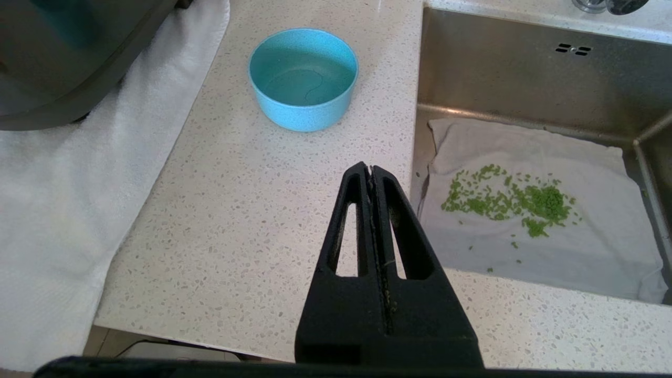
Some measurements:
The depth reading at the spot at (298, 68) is 15.4 inches.
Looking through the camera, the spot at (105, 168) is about 13.0 inches away.
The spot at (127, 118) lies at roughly 14.2 inches from the camera.
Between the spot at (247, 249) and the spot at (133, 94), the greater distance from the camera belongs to the spot at (133, 94).
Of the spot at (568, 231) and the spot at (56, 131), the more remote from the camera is the spot at (568, 231).
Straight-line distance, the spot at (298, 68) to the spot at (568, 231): 19.8 inches.
